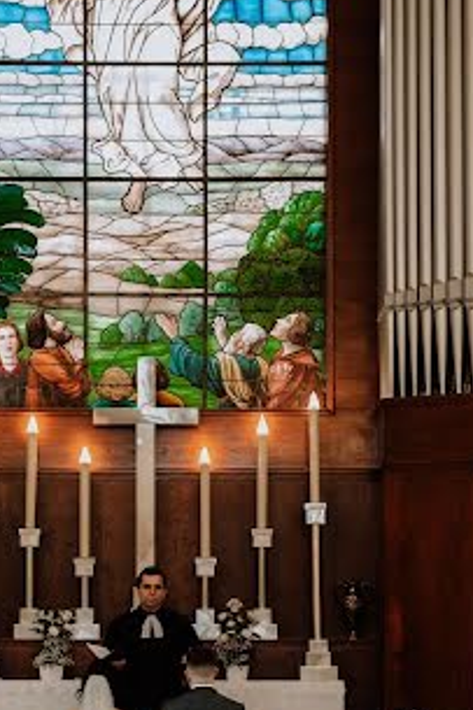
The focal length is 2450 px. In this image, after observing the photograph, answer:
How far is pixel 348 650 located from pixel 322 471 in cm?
112

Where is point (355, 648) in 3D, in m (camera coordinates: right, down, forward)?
(0.74, 1.82, 15.22)

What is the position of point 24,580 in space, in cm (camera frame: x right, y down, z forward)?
(-132, 140, 1517)

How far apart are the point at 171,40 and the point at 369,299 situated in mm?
2130

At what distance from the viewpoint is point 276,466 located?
603 inches

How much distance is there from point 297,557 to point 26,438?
1837 mm

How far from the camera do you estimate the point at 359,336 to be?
1553cm

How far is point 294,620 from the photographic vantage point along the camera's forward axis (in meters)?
15.3

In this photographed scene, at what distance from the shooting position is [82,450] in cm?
1501

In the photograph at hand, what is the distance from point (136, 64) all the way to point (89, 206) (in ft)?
3.21

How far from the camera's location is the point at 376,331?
15523 mm

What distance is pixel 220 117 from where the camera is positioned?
15865 mm

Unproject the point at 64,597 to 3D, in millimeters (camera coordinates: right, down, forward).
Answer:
(-1071, 1506, 15189)

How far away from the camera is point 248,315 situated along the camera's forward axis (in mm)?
15738

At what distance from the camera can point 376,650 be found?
1523 cm

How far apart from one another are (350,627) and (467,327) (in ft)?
6.53

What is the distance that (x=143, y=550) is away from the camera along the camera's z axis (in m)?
14.8

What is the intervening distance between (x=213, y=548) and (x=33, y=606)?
1173 millimetres
